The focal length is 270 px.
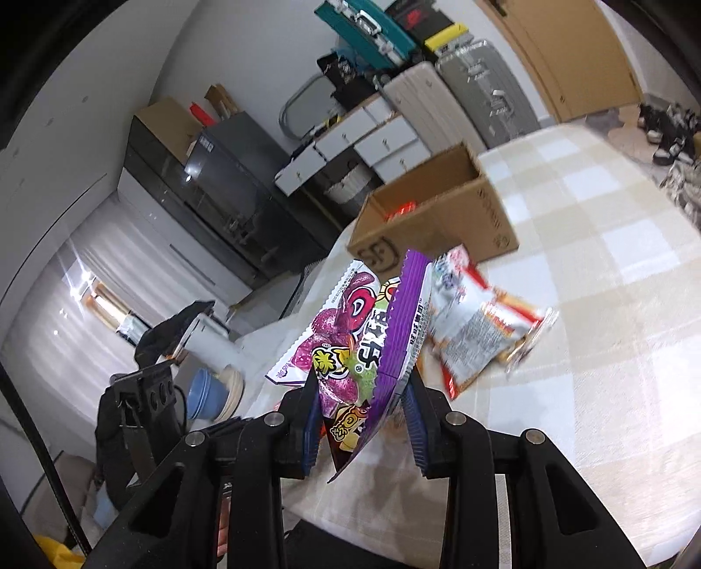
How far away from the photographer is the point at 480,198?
0.782ft

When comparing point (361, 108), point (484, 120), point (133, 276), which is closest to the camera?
point (484, 120)

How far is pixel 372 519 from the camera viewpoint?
181mm

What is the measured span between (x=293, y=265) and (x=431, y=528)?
222.6 cm

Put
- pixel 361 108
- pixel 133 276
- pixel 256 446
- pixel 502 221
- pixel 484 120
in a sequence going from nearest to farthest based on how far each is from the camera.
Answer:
pixel 256 446 < pixel 502 221 < pixel 484 120 < pixel 361 108 < pixel 133 276

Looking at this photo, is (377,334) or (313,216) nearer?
(377,334)

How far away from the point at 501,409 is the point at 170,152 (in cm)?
252.7

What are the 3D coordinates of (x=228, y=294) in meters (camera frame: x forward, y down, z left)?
(2.889, -0.094, 1.583)

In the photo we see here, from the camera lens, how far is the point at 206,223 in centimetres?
211.1

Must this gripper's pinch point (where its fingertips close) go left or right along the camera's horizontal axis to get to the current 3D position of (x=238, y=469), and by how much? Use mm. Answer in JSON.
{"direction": "left", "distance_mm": 32}

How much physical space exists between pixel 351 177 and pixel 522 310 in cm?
159.0

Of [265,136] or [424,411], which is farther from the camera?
[265,136]

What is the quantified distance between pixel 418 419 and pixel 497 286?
0.226 m

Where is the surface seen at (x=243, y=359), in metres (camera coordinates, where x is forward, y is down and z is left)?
(0.876, 0.202, 0.425)

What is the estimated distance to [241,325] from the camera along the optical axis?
8.696 ft

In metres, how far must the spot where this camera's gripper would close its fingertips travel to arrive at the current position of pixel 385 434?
0.143

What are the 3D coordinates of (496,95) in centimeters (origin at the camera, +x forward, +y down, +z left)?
(91.8, -103.4, -66.3)

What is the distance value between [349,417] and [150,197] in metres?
3.065

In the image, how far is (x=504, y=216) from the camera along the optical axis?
0.245 m

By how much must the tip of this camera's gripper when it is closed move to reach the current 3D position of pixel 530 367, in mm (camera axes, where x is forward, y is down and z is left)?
(58, 17, -137)

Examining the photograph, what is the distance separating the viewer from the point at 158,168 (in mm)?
1658

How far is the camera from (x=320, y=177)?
176.6 cm

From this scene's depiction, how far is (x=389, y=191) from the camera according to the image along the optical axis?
42.1cm

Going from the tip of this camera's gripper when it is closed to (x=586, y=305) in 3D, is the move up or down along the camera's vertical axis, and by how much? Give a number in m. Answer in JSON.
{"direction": "up", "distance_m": 0.034}

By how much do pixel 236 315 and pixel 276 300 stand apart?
1.018 m

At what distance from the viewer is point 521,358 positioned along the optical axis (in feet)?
0.646
